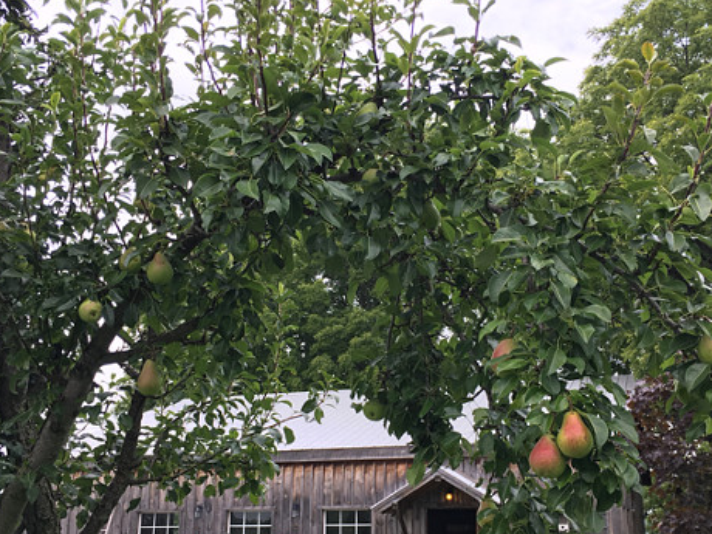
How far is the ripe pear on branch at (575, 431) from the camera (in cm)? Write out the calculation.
Edges: (575, 410), (575, 459)
Actual size ~ 12.0 cm
Apparent size = 459 - 410 = 49 px
Focal length ~ 770 px
Depth = focal length * actual size / apparent size = 770 * 12.0 / 49 = 188.6 cm
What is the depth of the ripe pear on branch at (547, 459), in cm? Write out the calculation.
Edges: (547, 434), (547, 478)
Actual size ~ 11.0 cm
Apparent size = 478 - 434 = 44 px
Depth = focal length * actual size / apparent size = 770 * 11.0 / 44 = 192.5 cm
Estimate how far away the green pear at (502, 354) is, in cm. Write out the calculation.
Edges: (513, 339), (491, 362)
Actual size ~ 9.9 cm
Apparent size = sqrt((513 - 491)**2 + (362 - 339)**2) = 32 px
Depth = focal length * actual size / apparent size = 770 * 9.9 / 32 = 238.2 cm
